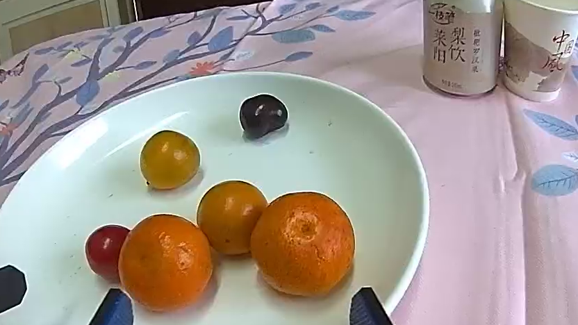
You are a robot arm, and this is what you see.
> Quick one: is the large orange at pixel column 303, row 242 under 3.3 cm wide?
no
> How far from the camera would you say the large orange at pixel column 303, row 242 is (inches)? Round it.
7 in
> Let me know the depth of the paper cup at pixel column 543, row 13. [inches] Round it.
9 in
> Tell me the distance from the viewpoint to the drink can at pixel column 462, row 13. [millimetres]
257 mm
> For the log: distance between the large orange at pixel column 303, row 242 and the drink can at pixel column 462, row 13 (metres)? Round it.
0.21 m
